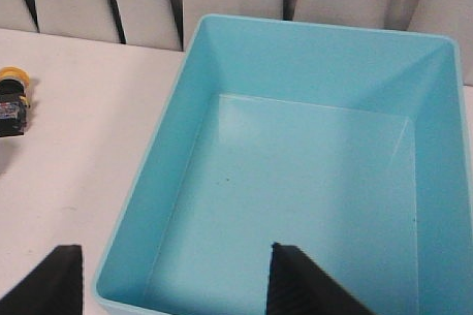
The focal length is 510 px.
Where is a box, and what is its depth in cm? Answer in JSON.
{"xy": [156, 142], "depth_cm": 41.4}
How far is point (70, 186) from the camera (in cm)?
52.5
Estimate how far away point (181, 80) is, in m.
0.461
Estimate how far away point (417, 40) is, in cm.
47.3
